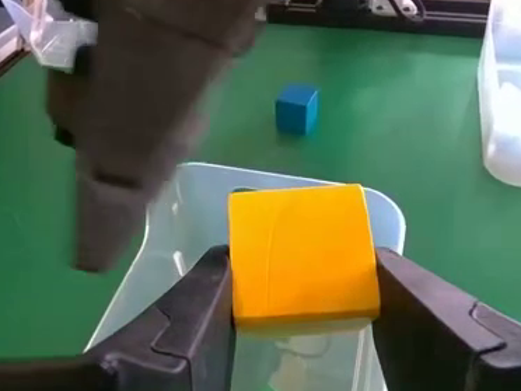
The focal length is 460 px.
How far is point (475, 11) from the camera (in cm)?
52.4
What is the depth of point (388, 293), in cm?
8.7
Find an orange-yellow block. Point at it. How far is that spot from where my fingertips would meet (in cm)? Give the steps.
Where the fingertips would meet: pixel (309, 267), depth ≈ 10.9 cm
Orange-yellow block: pixel (303, 268), depth ≈ 9.4 cm
Forward = object depth - fingertip depth = 9.4 - 10.9 = -1.5 cm
Right of the fingertips ≈ -0.3 cm
Down from the fingertips ≈ -0.2 cm
Straight-line distance = √(forward² + right² + down²) = √((-1.5)² + (-0.3)² + (-0.2)²) = 1.5 cm
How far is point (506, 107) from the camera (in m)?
0.320
